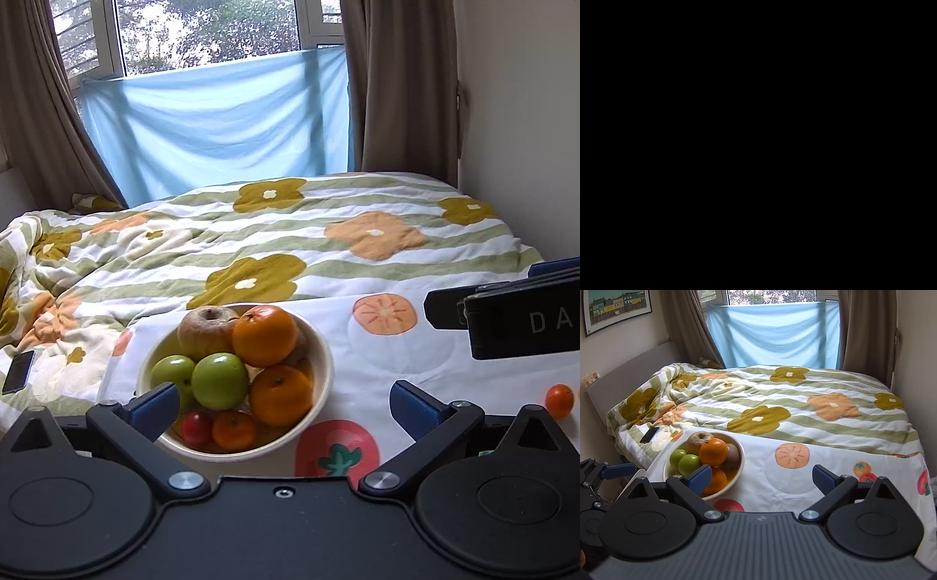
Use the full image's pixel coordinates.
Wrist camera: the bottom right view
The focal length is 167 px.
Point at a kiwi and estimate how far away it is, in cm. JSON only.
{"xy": [733, 455], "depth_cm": 35.1}
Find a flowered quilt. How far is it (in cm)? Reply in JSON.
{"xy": [781, 397], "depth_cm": 94.2}
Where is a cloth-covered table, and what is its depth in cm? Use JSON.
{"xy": [781, 486], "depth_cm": 31.9}
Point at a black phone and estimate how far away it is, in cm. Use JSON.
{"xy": [650, 435], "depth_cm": 81.0}
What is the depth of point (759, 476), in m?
0.345
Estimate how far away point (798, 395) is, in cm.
93.7
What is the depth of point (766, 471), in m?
0.354
